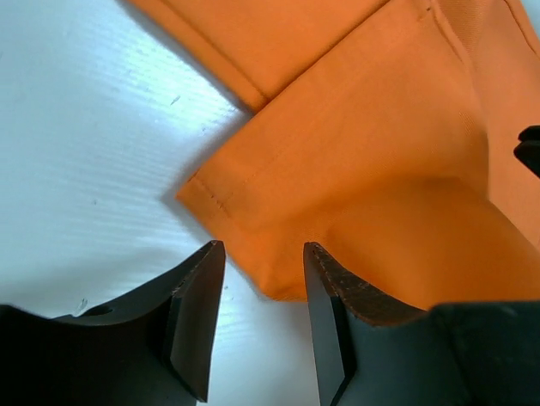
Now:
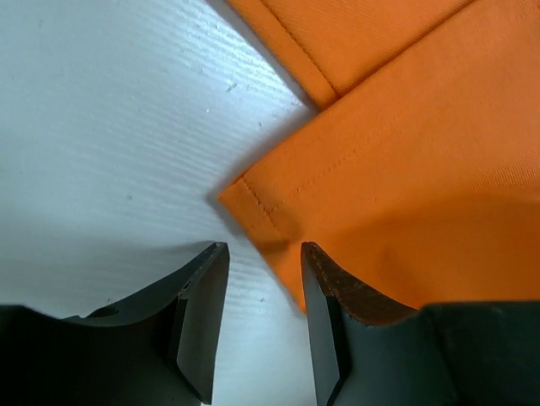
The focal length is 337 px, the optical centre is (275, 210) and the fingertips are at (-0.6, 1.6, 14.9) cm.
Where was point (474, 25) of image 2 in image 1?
[370, 37]
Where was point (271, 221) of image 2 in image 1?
[226, 212]
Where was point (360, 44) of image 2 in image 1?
[279, 57]
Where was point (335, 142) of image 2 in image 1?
[270, 139]
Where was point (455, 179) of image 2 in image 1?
[376, 163]
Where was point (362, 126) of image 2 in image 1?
[291, 124]
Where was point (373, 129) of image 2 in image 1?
[301, 125]
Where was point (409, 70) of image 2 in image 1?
[324, 75]
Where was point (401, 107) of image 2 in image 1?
[321, 105]
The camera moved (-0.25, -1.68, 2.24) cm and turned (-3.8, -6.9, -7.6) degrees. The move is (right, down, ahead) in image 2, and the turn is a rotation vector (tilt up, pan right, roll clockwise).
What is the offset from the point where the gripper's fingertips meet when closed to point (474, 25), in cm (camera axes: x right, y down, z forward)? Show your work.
In image 1: (370, 37)
Lens distortion: small
Without the rotation = (370, 37) rotated by (3.8, 6.9, 7.6) degrees = (446, 17)
Disparity in x = 446 − 474 = -28 px
Pixels from centre = 446 − 275 = 171 px
Depth = (focal length × move right − pixels from centre × move ahead) ÷ disparity = (337 × (-0.25) − 171 × 2.24) ÷ (-28) = (-84.25 − 383.04) ÷ (-28) = -467.29 ÷ (-28) = 16.7 cm
Right of the camera ≈ 10.0 cm
Down from the camera ≈ -9.3 cm
Offset = (right, down, depth) − fingertips = (10.0, -9.3, 16.7) − (-0.6, 1.6, 14.9) = (10.6, -10.9, 1.8) cm
Between the fingers? no
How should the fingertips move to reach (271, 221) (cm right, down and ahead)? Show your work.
In image 1: (226, 212)
Lens distortion: small
Without the rotation = (226, 212) rotated by (3.8, 6.9, 7.6) degrees = (268, 186)
Disparity in y = 186 − 221 = -35 px
Pixels from centre = 186 − 210 = -24 px
Depth = (focal length × move down − pixels from centre × move ahead) ÷ disparity = (337 × (-1.68) − (-24) × 2.24) ÷ (-35) = (-566.16 − (-53.76)) ÷ (-35) = -512.4 ÷ (-35) = 14.6 cm
Right of the camera = (x − centre x) × depth ÷ focal length = (271 − 275) × 14.6 ÷ 337 = -0.2 cm
Down from the camera = (y − centre y) × depth ÷ focal length = (221 − 210) × 14.6 ÷ 337 = 0.5 cm
Offset = (right, down, depth) − fingertips = (-0.2, 0.5, 14.6) − (-0.6, 1.6, 14.9) = (0.4, -1.1, -0.3) cm
Between the fingers? maybe
